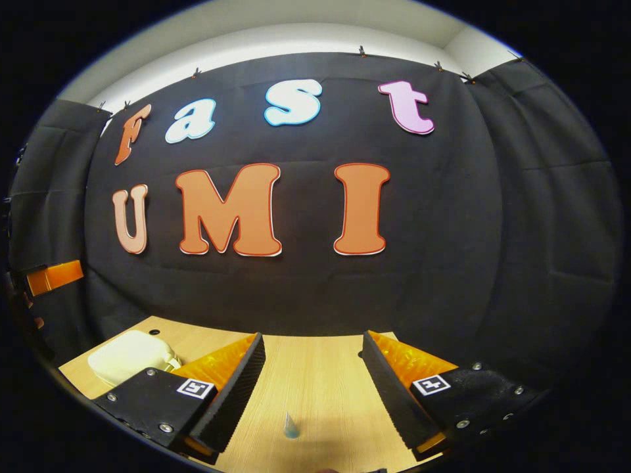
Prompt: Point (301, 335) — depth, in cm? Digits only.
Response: 71.7

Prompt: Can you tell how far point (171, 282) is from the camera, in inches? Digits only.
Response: 26.6

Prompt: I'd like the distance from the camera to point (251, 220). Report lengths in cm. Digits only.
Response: 61.6

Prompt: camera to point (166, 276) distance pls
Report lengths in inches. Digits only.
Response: 26.4

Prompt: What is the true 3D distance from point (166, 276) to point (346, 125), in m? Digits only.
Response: 0.892

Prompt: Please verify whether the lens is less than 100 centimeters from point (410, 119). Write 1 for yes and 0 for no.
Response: 1

